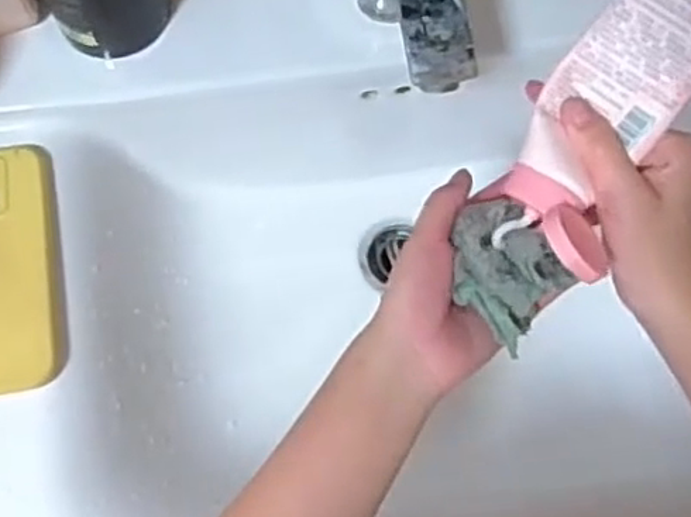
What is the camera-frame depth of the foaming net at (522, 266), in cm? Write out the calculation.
Edges: (458, 213), (552, 302)
True size parallel to the image plane ~ 6.8 cm
Apparent size = sqrt((552 - 458)**2 + (302 - 213)**2) = 129 px
Focal length ~ 840 px
Distance = focal length * true size / apparent size = 840 * 6.8 / 129 = 44.3 cm
